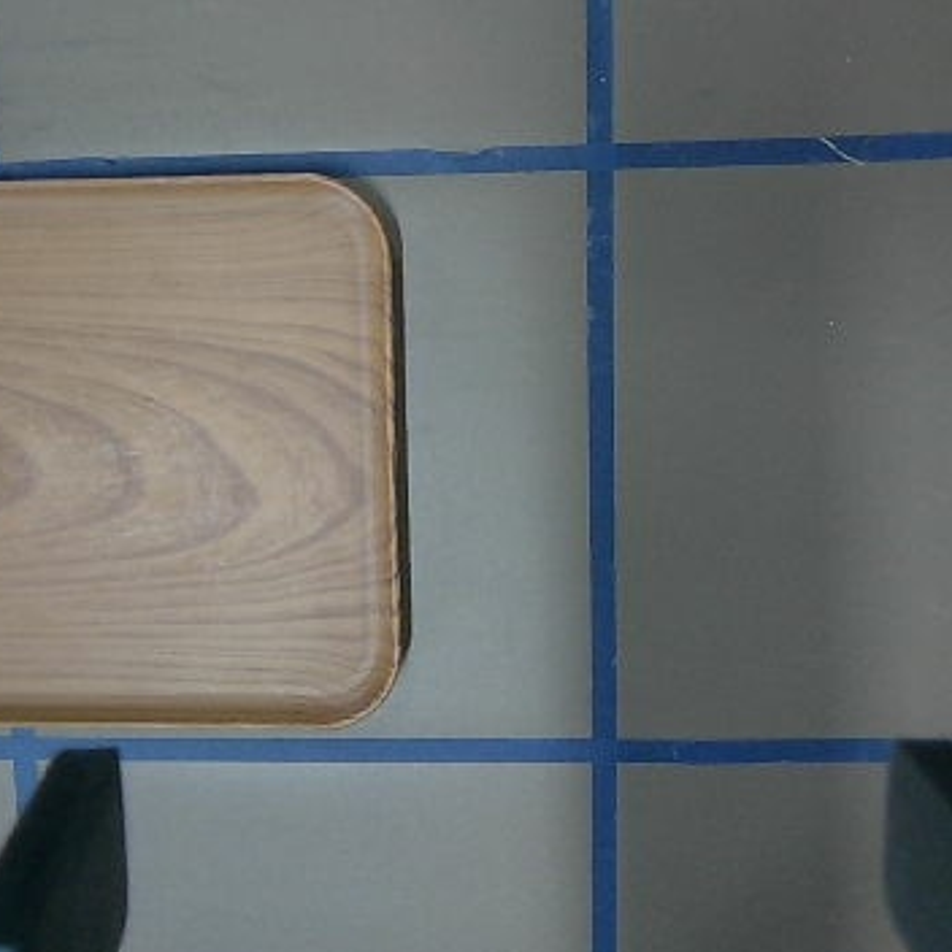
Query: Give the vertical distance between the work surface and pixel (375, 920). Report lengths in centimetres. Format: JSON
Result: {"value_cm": 0.0}
